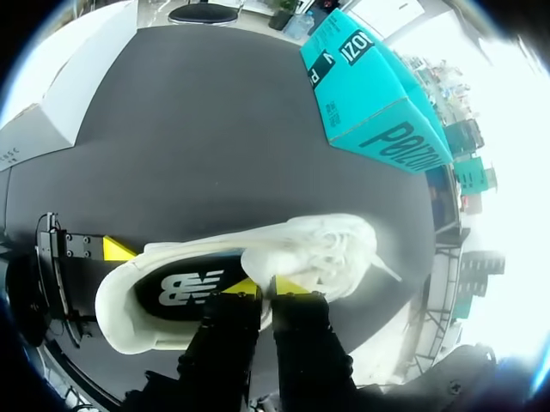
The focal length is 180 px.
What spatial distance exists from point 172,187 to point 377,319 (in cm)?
44.2

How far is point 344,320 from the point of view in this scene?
24.4 centimetres

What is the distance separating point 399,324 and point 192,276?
54.4 centimetres

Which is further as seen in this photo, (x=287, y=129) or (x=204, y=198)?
(x=287, y=129)

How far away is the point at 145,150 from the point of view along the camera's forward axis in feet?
0.55

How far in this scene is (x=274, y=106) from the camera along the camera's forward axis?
9.78 inches

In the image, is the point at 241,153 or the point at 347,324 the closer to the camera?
the point at 241,153

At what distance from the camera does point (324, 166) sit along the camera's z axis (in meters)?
0.27

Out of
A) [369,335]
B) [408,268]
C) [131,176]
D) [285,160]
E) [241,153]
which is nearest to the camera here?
[131,176]

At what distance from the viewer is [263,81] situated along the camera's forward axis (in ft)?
0.82

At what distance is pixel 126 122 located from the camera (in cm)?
15.6

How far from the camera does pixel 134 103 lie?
0.16 meters

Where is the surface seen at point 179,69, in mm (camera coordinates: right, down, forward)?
(-139, -212, 191)

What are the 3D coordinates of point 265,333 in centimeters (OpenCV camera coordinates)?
(-0.6, 15.9, 19.0)

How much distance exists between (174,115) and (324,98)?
245mm

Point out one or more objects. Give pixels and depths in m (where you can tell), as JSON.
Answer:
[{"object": "laces", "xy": [334, 240]}, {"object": "dark insole", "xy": [184, 287], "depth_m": 0.128}]

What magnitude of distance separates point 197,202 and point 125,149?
0.11m

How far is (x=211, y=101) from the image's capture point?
0.682ft
